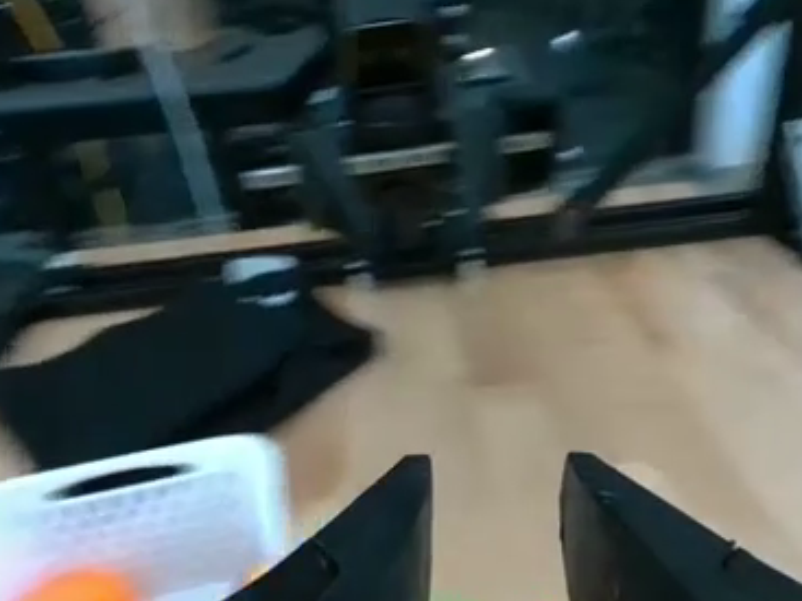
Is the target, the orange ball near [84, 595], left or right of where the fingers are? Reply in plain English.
With the gripper as reference, the orange ball near [84, 595] sits to the left.
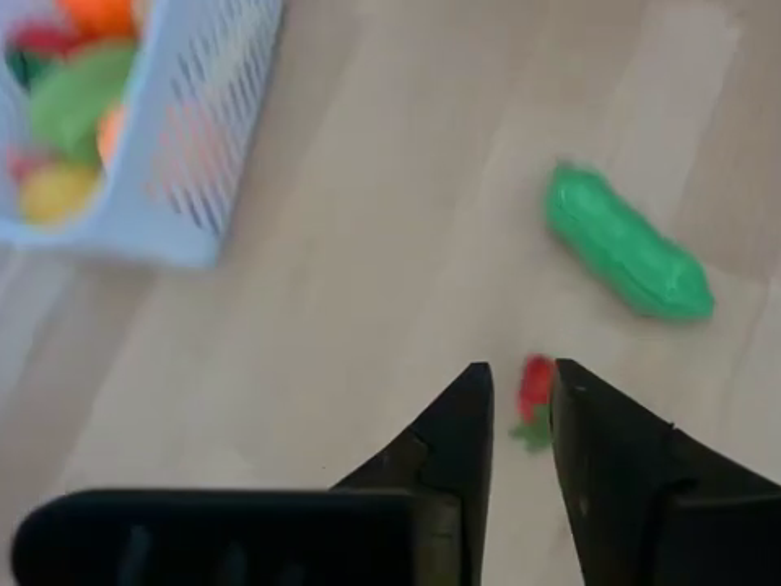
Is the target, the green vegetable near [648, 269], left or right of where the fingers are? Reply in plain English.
With the gripper as reference, the green vegetable near [648, 269] sits to the right.
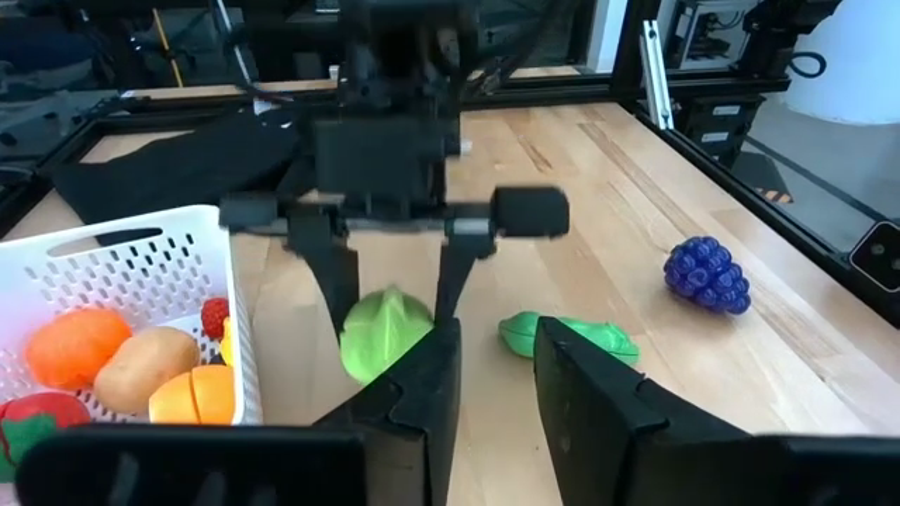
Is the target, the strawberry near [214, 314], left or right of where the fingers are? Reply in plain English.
With the gripper as reference, the strawberry near [214, 314] sits to the left.
